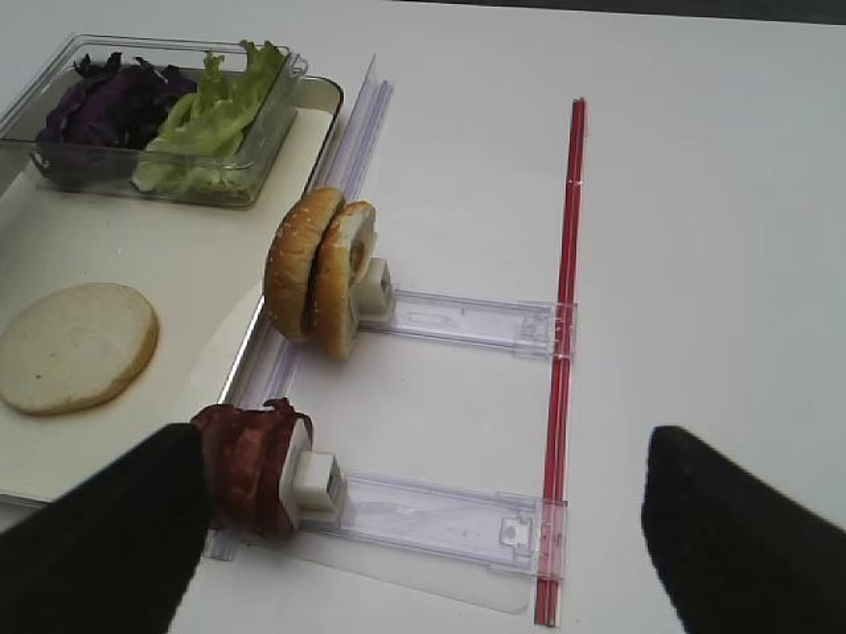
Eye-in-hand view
- Do you know how far the fingertips are from the patties at pixel column 251, row 465, in mm? Answer in a sentence.
- From the end effector fingertips to the patties at pixel column 251, row 465 it is 192 mm.
